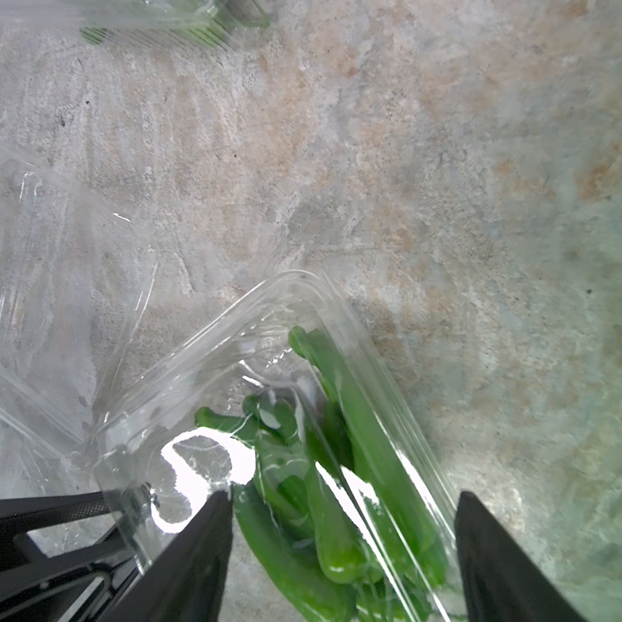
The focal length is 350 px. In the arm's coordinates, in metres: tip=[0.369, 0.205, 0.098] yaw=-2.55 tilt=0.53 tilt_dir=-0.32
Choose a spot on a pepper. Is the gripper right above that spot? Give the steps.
Pepper: at (321, 599)
Where the gripper would land: (412, 410)
Gap right in the picture ≈ -0.030 m
Gap up in the picture ≈ -0.066 m
Picture right, in the arm's axes = (cos(yaw), sin(yaw)) = (cos(-2.55), sin(-2.55)) = (-0.830, -0.558)
Picture up, in the arm's axes = (-sin(yaw), cos(yaw)) = (0.558, -0.830)
Move = gap right × picture right + gap up × picture up = -0.030 × (-0.830, -0.558) + (-0.066) × (0.558, -0.830) = (-0.012, 0.072) m
Target = tip + move = (0.369, 0.205) + (-0.012, 0.072) = (0.357, 0.277) m
Distance to move = √((-0.012)² + 0.072²) = 0.073 m
Lined up (within 0.02 m)? 0.073 ≥ 0.02, so no
